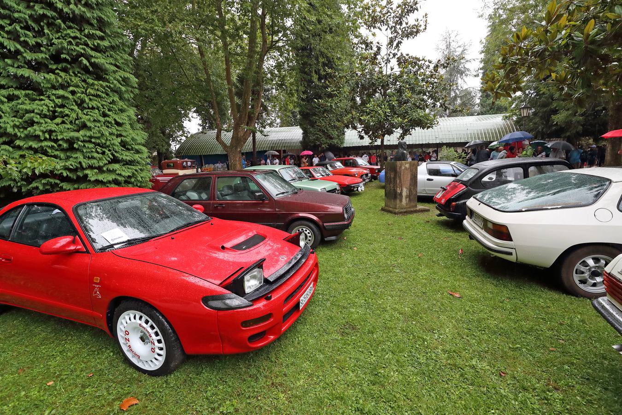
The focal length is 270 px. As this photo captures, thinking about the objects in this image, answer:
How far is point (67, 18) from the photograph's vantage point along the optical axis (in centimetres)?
554

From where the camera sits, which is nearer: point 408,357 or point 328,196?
point 408,357

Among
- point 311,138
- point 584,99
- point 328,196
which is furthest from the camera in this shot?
point 311,138

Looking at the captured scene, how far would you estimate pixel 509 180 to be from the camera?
5941 mm

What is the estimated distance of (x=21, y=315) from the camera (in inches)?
129

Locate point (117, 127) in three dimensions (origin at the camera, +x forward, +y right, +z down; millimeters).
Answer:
(6172, -4414, -1811)

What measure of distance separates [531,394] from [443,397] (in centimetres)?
67

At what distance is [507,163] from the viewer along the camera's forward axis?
5.89m

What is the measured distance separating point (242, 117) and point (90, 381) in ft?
40.0

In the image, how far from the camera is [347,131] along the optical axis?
2475cm

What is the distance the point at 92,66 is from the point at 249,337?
6979 millimetres

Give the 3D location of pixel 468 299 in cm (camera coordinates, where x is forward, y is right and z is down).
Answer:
(336, 195, 114)

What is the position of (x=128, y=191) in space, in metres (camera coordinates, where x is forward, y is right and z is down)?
(3.29, -2.21, -0.19)

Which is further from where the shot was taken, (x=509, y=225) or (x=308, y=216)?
(x=308, y=216)

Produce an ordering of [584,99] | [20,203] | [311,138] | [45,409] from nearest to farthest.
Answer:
[45,409] < [20,203] < [584,99] < [311,138]

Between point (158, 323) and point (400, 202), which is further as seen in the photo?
point (400, 202)

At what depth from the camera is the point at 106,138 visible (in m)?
6.01

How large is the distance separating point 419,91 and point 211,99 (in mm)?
10536

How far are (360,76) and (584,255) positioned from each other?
12285mm

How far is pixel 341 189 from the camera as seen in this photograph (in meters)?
11.9

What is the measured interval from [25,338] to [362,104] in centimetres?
1395

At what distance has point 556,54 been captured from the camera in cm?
351

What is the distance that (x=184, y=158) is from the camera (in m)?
31.2
